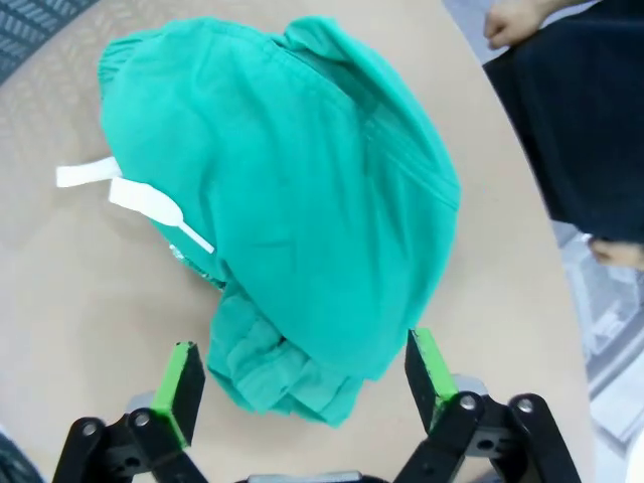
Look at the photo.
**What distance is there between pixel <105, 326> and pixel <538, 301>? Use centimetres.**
around 37.8 centimetres

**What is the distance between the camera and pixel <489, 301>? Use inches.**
around 11.4 inches

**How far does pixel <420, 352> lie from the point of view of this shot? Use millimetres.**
around 119 millimetres

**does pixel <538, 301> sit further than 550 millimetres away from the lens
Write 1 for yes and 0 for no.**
0

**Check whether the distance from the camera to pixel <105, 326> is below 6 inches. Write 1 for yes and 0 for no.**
0

